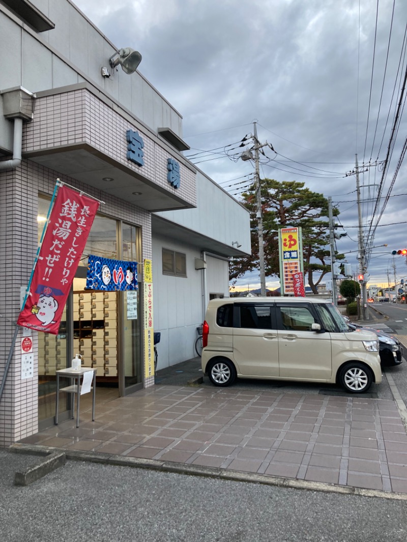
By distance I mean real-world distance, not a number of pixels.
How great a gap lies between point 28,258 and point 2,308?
29.0 inches

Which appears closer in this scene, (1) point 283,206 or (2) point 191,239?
(2) point 191,239

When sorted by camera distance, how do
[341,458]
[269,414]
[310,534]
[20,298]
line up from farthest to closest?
[269,414], [20,298], [341,458], [310,534]

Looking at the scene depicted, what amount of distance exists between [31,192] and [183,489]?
4.15 m

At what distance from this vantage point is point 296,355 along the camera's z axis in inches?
290

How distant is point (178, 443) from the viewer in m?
4.91

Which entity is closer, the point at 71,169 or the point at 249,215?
the point at 71,169

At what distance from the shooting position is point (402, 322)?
84.4 feet

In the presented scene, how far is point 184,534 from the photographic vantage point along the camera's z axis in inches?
119

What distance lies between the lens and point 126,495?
12.0 feet

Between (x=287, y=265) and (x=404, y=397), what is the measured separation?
11.2m

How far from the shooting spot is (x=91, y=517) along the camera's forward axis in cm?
329

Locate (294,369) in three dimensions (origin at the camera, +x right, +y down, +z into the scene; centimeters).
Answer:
(171, 186, 736)

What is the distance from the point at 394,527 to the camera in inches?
120

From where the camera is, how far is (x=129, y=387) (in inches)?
299

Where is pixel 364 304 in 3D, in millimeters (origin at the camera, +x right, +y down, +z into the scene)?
(12139, 2512, 29484)

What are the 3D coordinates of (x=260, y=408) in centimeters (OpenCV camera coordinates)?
(92, 224, 636)

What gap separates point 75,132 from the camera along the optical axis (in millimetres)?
4793

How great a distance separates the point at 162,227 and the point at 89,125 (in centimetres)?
533

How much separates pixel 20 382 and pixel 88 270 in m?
1.99

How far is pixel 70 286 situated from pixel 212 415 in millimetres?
2890

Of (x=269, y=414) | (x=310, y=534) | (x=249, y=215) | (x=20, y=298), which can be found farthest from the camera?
(x=249, y=215)
